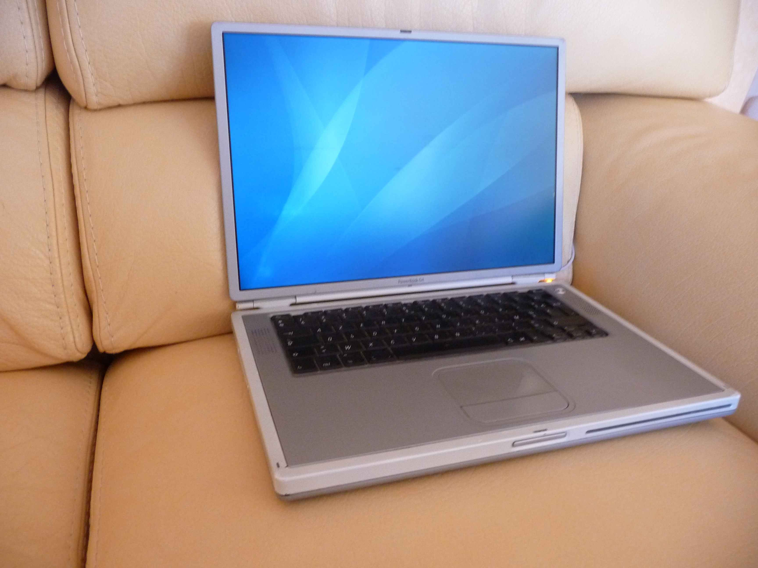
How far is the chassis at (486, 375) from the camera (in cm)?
49.9
